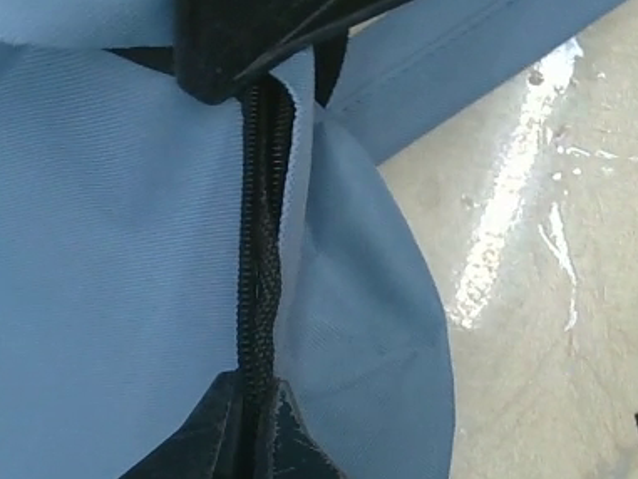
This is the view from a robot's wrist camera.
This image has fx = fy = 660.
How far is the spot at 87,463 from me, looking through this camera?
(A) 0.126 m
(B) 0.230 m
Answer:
(B) 0.230 m
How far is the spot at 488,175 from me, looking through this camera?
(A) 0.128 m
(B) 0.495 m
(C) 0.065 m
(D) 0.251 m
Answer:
(D) 0.251 m
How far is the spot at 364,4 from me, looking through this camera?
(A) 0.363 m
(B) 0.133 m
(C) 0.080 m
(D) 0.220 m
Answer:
(B) 0.133 m
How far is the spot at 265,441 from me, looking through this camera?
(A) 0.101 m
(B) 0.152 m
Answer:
(A) 0.101 m
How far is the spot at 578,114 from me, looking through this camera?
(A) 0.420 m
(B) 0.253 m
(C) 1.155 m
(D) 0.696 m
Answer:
(B) 0.253 m
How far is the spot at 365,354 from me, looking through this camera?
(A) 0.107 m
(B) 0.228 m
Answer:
(B) 0.228 m
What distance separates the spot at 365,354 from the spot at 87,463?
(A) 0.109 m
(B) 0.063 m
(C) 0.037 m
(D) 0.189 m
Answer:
(A) 0.109 m
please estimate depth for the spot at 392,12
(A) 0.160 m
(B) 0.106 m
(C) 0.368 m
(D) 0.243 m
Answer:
(D) 0.243 m
